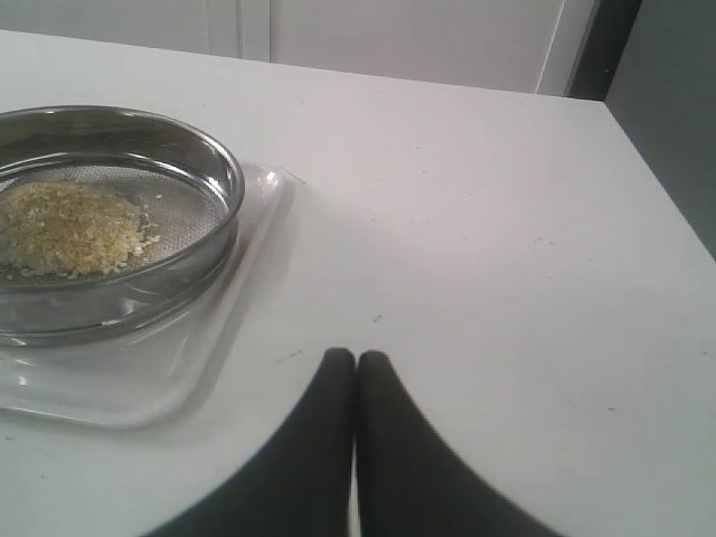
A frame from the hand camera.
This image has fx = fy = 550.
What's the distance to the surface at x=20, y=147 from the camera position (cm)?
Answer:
40.2
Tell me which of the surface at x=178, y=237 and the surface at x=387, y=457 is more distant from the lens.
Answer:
surface at x=178, y=237
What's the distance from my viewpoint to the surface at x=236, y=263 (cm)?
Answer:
37.5
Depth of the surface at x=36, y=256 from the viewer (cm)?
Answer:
33.2
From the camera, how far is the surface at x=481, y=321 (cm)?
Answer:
35.7
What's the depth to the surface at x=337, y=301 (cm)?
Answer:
36.1
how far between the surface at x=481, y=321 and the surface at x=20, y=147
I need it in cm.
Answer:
34.8
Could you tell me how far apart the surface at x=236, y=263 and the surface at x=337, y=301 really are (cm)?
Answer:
7.5
